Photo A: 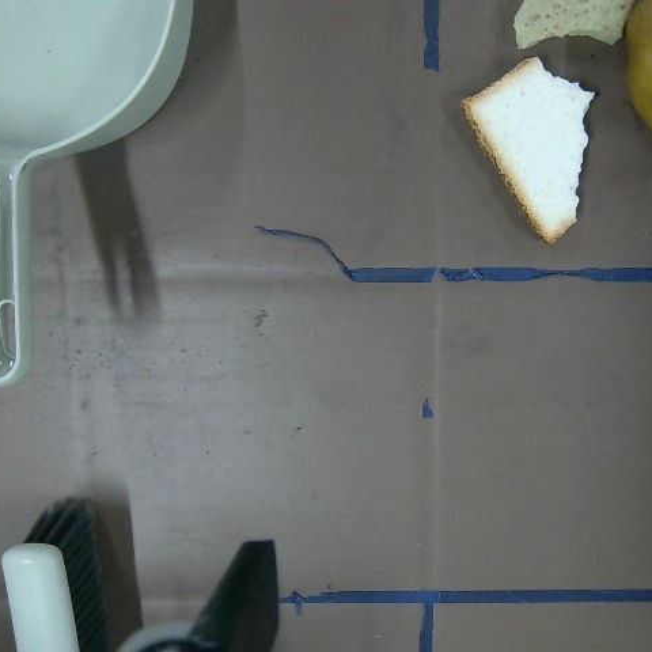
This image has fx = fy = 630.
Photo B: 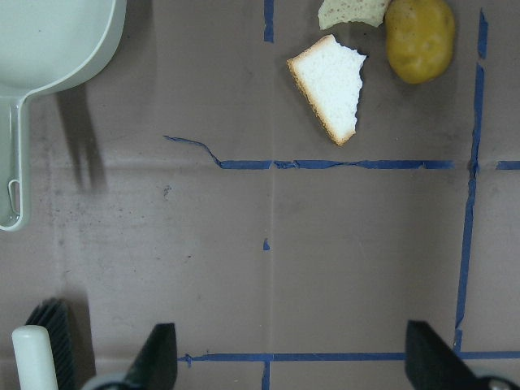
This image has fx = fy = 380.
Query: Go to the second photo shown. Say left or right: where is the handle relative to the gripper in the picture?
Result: left
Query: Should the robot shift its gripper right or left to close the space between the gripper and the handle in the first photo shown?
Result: left
